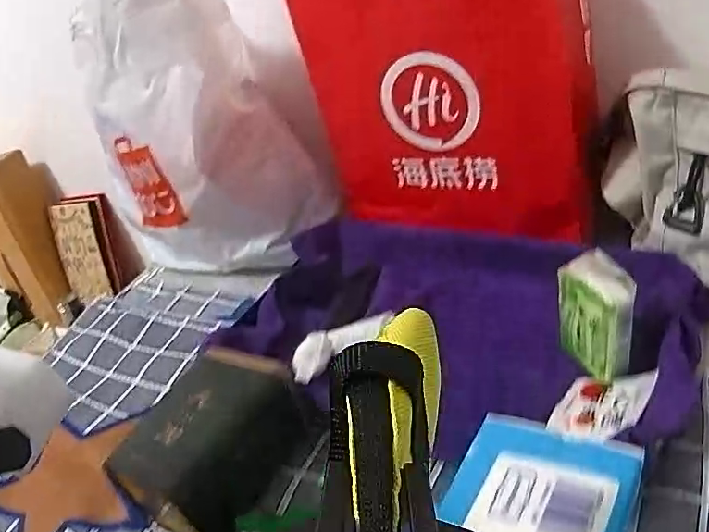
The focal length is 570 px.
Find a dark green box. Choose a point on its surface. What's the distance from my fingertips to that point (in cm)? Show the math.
Where the fingertips would meet: pixel (381, 491), depth ≈ 12.9 cm
Dark green box: pixel (217, 445), depth ≈ 32.7 cm
Forward = object depth − fingertip depth = 32.7 − 12.9 = 19.8 cm
Right of the fingertips ≈ -9.6 cm
Down from the fingertips ≈ 3.0 cm
Total distance = √(forward² + right² + down²) = √(19.8² + (-9.6)² + 3.0²) = 22.2 cm
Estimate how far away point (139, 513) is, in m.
0.37
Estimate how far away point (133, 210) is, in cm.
57.4
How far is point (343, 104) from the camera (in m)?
0.47
